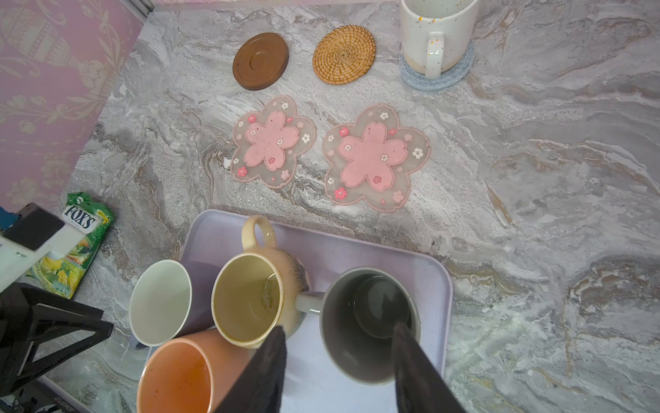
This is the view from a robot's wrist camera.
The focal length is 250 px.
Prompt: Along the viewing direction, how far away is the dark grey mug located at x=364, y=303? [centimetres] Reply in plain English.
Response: Along the camera's viewing axis, the dark grey mug located at x=364, y=303 is 30.5 cm out.

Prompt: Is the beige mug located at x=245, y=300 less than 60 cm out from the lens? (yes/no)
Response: yes

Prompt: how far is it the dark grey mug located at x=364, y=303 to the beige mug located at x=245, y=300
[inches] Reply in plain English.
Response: The segment joining the dark grey mug located at x=364, y=303 and the beige mug located at x=245, y=300 has a length of 5.6 in.

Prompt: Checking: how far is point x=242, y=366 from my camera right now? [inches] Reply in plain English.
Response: The z-distance from the camera to point x=242, y=366 is 11.6 in.

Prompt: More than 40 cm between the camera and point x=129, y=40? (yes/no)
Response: yes

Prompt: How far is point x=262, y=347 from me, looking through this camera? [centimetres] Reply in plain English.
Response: In this image, the depth of point x=262, y=347 is roughly 8.3 cm.

